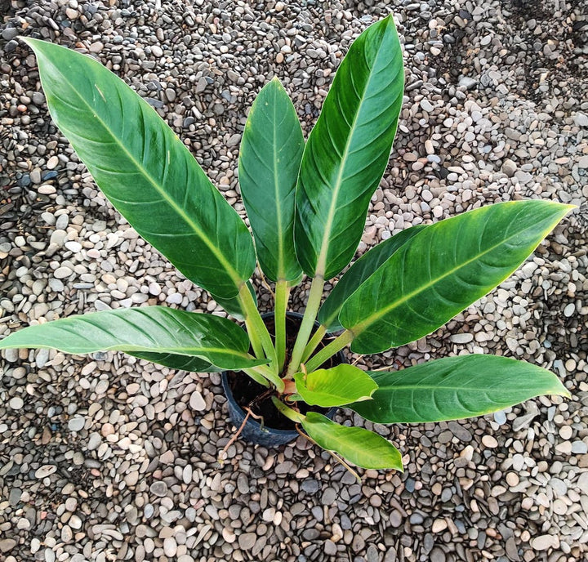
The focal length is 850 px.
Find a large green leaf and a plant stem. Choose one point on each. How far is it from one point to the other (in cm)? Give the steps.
Large green leaf: at (144, 171), depth: about 82.3 cm
Plant stem: at (306, 323), depth: about 99.2 cm
Gap in the image plane: about 22.3 cm
Depth gap = 99.2 - 82.3 = 16.9 cm
Distance = sqrt(gap in the image plane^2 + depth gap^2) = sqrt(22.3^2 + 16.9^2) = 28.0 cm
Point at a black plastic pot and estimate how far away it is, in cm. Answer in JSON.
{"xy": [252, 423], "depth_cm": 103.3}
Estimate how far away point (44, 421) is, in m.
1.144
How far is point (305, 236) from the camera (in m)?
0.926
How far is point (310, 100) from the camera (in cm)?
139.5
